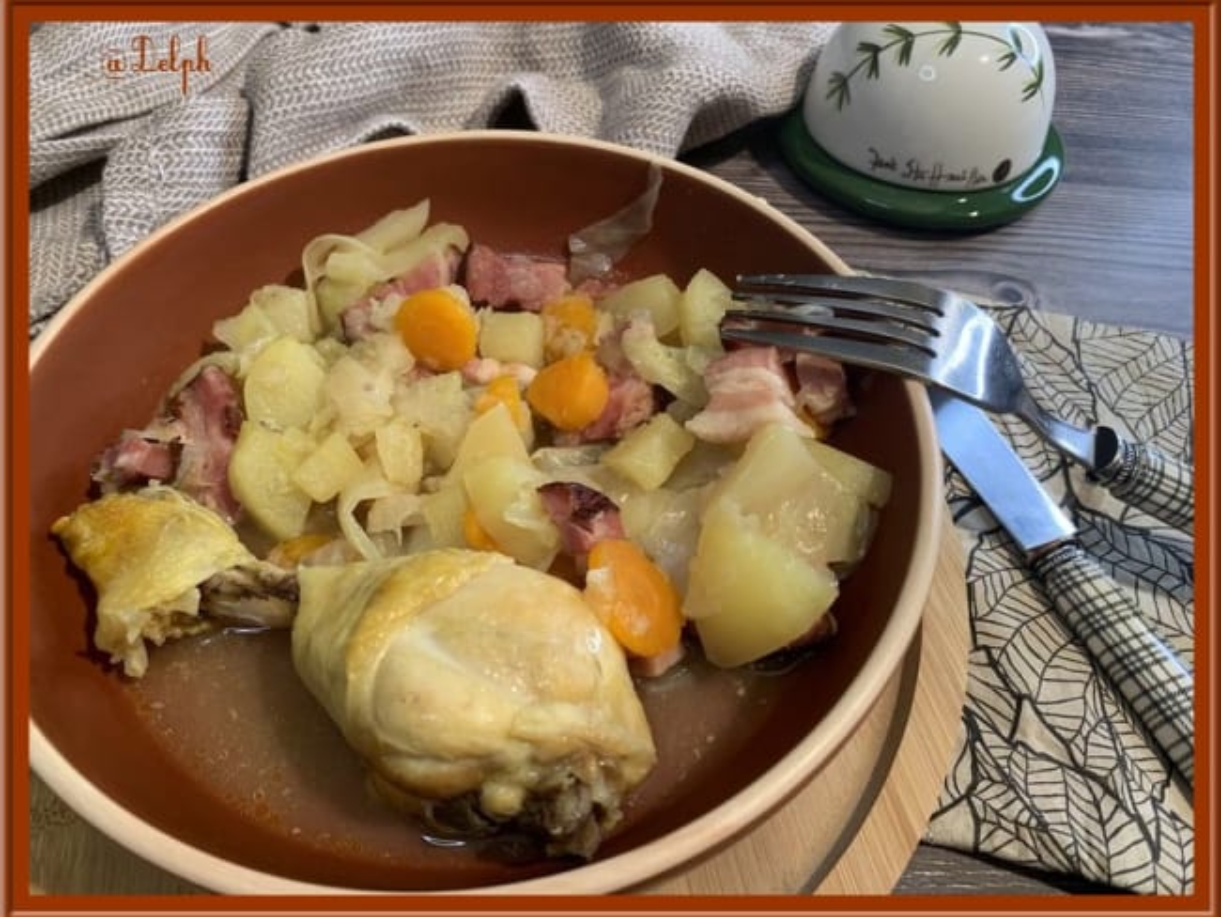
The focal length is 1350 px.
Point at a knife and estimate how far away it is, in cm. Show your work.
Pixel: (1075, 579)
Edge pixels: (932, 388), (1191, 786)
Size in pixels = √((1191 − 932)² + (786 − 388)²) = 475 px
True size ≈ 11.9 cm
Distance = focal length × true size / size in pixels = 1350 × 11.9 / 475 = 33.8 cm
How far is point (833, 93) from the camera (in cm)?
44.8
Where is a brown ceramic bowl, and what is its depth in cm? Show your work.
Pixel: (247, 703)
Edge pixels: (36, 621), (938, 455)
Size in pixels = √((938 − 36)² + (621 − 455)²) = 917 px
True size ≈ 21.3 cm
Distance = focal length × true size / size in pixels = 1350 × 21.3 / 917 = 31.4 cm
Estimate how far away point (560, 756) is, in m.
0.277
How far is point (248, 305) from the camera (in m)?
0.379
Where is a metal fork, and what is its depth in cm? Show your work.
Pixel: (947, 365)
Edge pixels: (744, 275), (1191, 485)
Size in pixels = √((1191 − 744)² + (485 − 275)²) = 494 px
True size ≈ 12.6 cm
Distance = focal length × true size / size in pixels = 1350 × 12.6 / 494 = 34.4 cm
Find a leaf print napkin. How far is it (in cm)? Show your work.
Pixel: (1028, 656)
Edge pixels: (1062, 870), (1096, 324)
Size in pixels = √((1096 − 1062)² + (870 − 324)²) = 547 px
True size ≈ 13.3 cm
Distance = focal length × true size / size in pixels = 1350 × 13.3 / 547 = 32.8 cm
